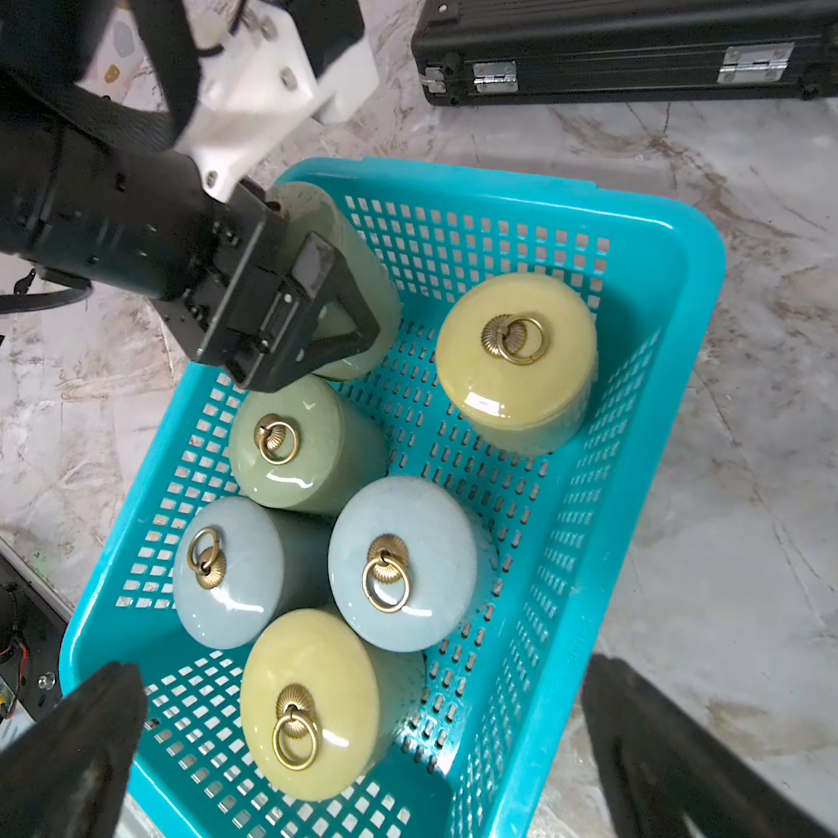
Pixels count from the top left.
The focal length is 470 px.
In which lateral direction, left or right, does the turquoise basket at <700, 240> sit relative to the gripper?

right

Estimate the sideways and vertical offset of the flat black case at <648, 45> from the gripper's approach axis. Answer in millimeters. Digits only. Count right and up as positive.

(178, 152)

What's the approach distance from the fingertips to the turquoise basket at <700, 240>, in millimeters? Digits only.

152

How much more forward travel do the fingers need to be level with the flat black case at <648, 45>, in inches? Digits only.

12.1

